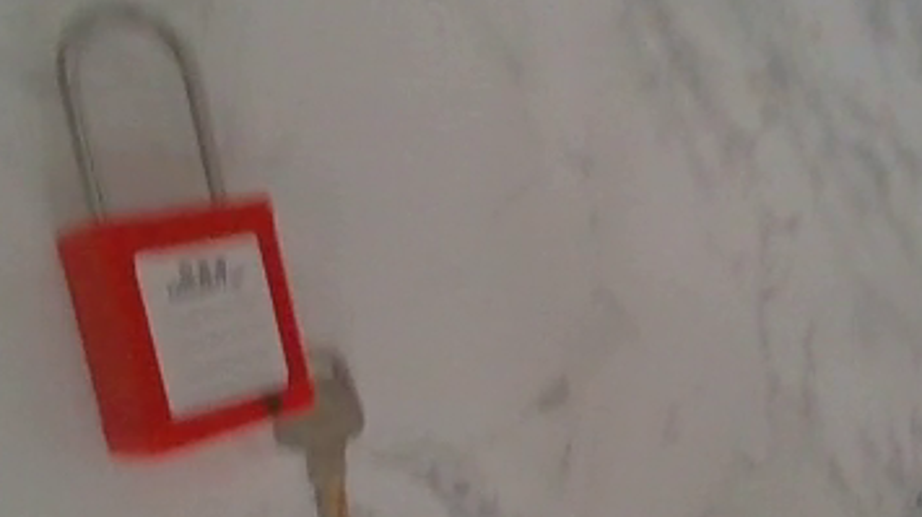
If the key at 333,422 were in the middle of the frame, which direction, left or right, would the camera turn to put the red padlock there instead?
left
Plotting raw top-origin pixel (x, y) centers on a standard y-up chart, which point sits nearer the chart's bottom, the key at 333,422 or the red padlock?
the red padlock
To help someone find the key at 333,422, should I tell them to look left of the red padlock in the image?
no
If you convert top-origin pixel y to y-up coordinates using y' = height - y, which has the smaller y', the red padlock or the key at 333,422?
the key
